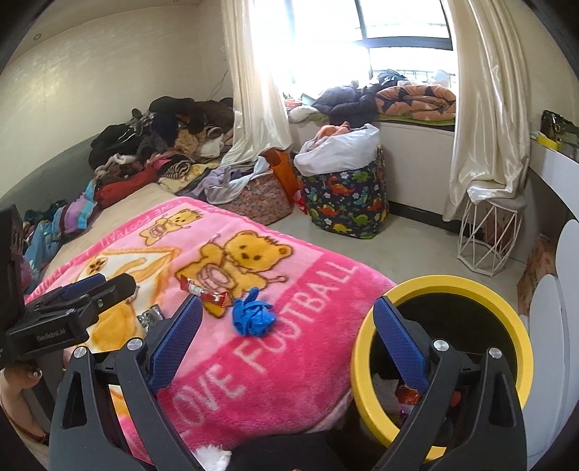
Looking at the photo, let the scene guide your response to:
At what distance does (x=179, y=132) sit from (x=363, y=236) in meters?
1.545

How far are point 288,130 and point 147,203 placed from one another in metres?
1.176

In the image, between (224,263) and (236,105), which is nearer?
(224,263)

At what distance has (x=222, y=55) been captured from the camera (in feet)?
5.610

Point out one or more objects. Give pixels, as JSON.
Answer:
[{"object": "yellow-rimmed trash bin", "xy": [514, 326]}]

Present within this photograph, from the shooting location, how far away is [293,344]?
268mm

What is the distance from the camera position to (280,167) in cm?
161.0

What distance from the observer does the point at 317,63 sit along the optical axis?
1857 mm

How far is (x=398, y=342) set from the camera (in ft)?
0.259

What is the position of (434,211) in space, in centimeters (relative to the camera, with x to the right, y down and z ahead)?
(95.7, -16.7, 121.6)

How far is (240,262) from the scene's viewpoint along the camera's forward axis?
0.423 m

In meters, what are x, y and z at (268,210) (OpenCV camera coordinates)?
(-0.138, -0.187, 1.530)

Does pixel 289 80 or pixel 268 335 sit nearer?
pixel 268 335

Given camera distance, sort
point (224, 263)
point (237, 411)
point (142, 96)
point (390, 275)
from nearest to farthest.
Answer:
point (237, 411) < point (224, 263) < point (390, 275) < point (142, 96)

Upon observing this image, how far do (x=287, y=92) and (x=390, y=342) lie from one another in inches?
89.07

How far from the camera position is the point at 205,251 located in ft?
1.467

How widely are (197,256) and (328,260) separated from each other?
266 millimetres

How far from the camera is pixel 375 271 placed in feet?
1.261
